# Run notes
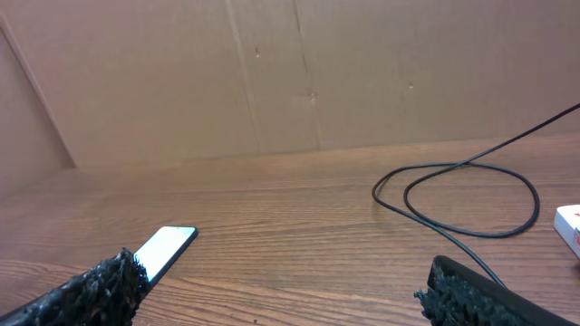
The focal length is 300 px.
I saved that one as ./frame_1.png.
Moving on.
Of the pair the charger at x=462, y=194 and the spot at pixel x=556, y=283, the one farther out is the charger at x=462, y=194.
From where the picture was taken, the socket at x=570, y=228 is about twenty-nine centimetres away.
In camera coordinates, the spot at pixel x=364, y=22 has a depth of fifty-three centimetres.
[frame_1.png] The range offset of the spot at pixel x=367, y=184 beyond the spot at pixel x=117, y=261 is forty-one centimetres.
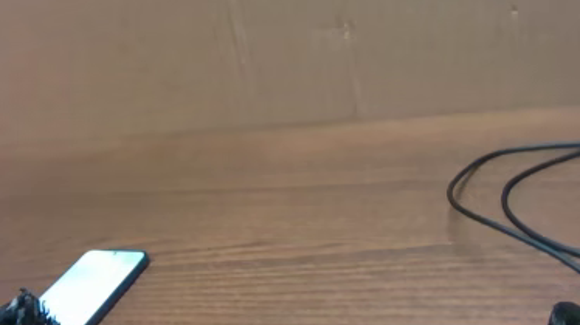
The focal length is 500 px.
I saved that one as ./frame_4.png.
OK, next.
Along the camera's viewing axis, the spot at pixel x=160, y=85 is seventy-three centimetres out.
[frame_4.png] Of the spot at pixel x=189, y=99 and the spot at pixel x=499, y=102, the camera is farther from the spot at pixel x=189, y=99.
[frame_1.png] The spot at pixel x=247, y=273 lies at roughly thirty-six centimetres from the camera.
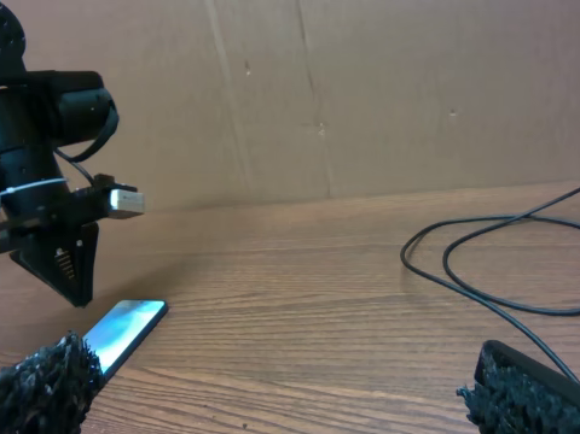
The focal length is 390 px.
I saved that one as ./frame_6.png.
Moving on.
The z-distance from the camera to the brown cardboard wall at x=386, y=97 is fifty-seven centimetres.
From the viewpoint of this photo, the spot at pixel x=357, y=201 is sixty-two centimetres away.
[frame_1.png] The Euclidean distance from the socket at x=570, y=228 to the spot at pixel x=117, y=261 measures thirty-nine centimetres.
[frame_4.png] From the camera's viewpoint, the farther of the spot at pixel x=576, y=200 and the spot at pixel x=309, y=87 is the spot at pixel x=309, y=87.
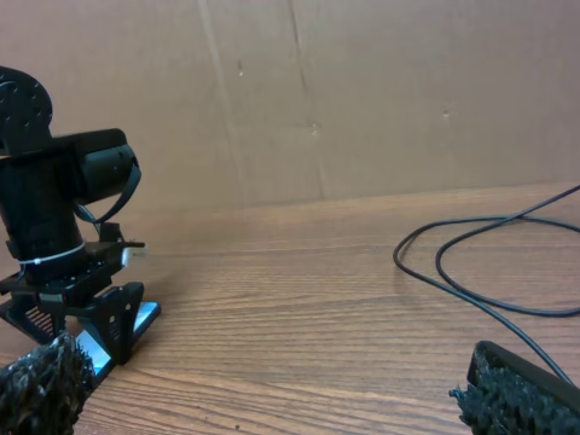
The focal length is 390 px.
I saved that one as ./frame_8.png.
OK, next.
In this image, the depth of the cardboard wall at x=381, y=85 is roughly fifty-six centimetres.
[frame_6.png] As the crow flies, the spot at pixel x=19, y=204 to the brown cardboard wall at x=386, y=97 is forty-seven centimetres.
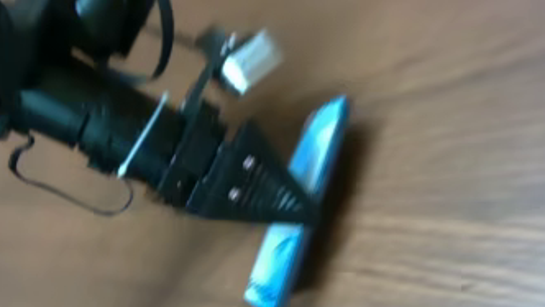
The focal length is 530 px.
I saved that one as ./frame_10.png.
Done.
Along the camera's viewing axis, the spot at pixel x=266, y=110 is forty-eight centimetres out.
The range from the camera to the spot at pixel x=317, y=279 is thirty-eight centimetres.
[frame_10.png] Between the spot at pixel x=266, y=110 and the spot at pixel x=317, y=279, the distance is seventeen centimetres.
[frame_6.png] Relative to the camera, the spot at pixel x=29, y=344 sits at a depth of forty-six centimetres.
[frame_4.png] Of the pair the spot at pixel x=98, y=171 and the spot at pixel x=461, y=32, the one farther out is the spot at pixel x=98, y=171.
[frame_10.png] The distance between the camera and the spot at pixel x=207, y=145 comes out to thirty-two centimetres.
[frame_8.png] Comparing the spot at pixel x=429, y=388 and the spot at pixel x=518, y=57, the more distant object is the spot at pixel x=518, y=57.
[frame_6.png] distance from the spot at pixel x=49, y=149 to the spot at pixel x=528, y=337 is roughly forty-five centimetres
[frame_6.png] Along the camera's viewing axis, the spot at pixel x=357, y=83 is fifty-seven centimetres out.
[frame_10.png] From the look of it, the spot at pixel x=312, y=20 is forty-eight centimetres from the camera.
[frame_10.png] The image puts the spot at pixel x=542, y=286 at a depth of thirty centimetres.
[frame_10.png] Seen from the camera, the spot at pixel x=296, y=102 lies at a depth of forty-six centimetres.
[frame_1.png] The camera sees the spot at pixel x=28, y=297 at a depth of forty-one centimetres.
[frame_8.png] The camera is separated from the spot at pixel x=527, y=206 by fifty centimetres.
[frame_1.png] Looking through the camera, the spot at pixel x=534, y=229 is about thirty-two centimetres away.
